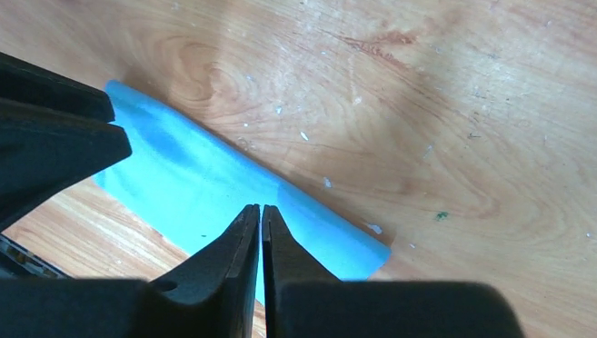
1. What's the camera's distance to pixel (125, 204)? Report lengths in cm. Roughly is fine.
20cm
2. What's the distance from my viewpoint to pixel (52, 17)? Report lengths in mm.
168mm
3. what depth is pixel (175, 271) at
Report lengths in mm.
83mm
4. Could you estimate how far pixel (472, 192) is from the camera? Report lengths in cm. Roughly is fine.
14cm
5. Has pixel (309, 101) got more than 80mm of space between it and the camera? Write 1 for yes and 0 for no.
1
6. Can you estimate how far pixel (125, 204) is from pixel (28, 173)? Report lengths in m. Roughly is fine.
0.09m
